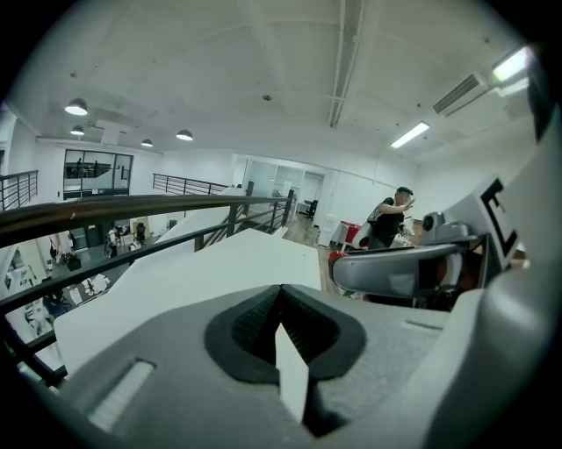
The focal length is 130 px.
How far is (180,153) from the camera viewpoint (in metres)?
4.55

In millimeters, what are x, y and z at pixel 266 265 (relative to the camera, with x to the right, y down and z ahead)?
(-72, 223, 649)

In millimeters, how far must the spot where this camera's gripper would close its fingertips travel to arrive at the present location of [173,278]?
504

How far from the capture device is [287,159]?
12.332ft

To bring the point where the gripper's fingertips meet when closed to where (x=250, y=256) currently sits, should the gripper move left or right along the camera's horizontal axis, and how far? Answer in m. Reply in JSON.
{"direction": "left", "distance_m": 0.170}

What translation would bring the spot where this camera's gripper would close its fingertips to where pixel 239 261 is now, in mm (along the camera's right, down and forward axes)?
(-210, 144, 507)

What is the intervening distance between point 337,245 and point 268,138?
396.7 centimetres

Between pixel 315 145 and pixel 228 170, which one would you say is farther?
pixel 228 170

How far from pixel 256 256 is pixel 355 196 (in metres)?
3.85

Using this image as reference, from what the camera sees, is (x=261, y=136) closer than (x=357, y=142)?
No

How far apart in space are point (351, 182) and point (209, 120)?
17.836 ft

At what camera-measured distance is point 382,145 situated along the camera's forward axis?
3094mm

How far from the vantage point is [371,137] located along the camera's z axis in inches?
123.14

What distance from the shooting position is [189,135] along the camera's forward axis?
3.01 m

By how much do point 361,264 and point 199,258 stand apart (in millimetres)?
654

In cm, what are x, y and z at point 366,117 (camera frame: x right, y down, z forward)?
(215.9, -261.1, 246.4)

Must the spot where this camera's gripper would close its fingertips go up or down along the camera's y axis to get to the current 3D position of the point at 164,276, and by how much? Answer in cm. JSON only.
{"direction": "down", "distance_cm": 14.8}

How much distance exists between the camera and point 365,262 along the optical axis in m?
0.08

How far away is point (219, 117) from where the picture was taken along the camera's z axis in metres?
3.79

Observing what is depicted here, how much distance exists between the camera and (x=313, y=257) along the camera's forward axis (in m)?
0.85

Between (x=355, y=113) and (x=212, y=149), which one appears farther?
(x=212, y=149)

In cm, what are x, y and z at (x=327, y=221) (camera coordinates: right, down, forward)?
(128.7, -0.2, 347.9)

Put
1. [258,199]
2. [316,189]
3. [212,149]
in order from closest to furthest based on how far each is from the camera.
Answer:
1. [258,199]
2. [212,149]
3. [316,189]

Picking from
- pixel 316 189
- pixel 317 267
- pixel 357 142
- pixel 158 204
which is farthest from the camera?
pixel 316 189

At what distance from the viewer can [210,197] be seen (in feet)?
2.42

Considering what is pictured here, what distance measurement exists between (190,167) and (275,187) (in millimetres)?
3774

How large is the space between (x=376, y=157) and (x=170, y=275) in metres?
4.81
